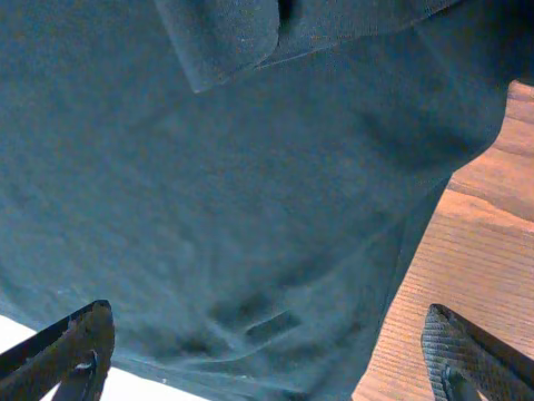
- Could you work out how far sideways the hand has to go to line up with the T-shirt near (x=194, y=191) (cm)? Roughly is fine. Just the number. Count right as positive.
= -5
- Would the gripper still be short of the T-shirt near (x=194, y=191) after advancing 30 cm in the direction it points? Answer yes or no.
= no
